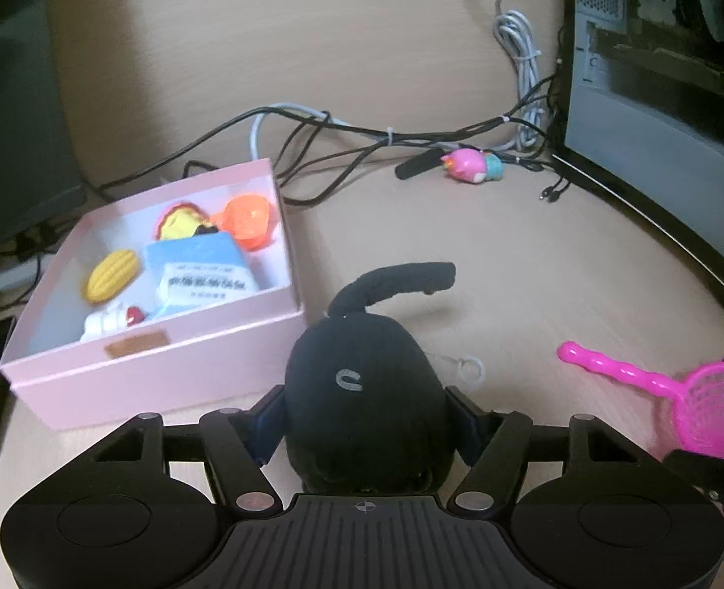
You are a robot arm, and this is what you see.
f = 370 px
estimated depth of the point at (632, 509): 1.8 inches
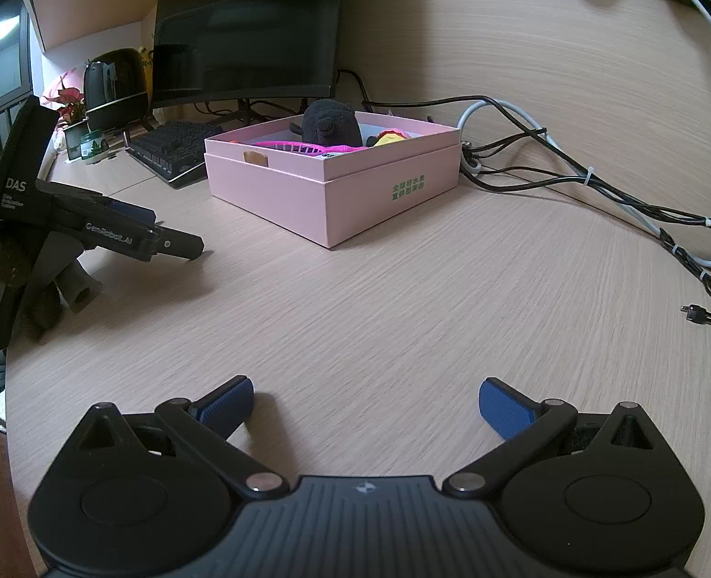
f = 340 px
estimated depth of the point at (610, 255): 10.2 inches
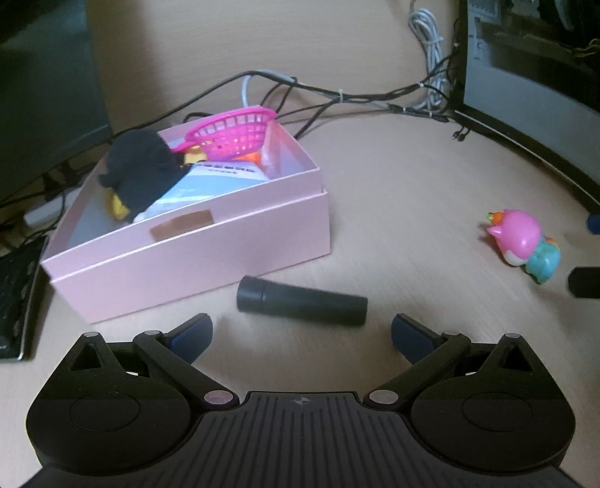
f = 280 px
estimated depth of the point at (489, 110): 13.4 inches
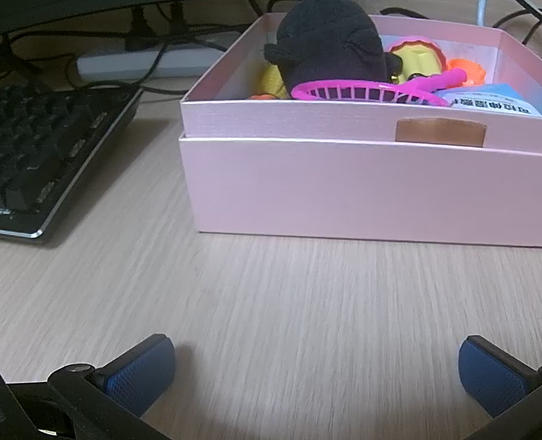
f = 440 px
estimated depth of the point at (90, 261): 8.2 inches
